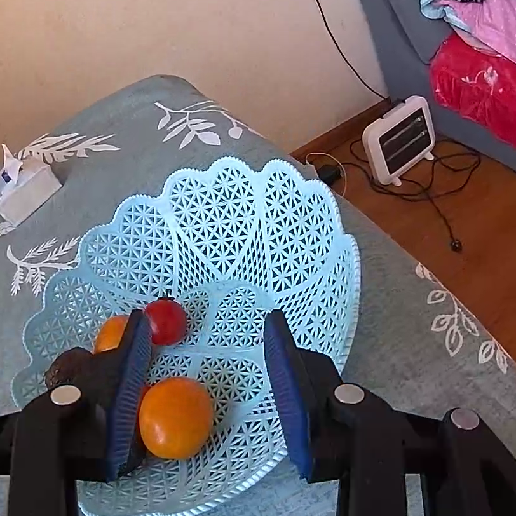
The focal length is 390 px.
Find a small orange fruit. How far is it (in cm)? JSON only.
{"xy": [177, 408], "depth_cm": 17.1}
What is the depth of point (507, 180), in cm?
103.1
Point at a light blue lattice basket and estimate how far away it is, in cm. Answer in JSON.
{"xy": [237, 241], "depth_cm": 25.7}
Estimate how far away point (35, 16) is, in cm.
105.3
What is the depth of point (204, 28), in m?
1.23
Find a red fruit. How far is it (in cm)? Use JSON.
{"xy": [167, 316], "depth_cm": 23.2}
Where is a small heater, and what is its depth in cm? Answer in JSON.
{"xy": [400, 138], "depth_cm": 122.4}
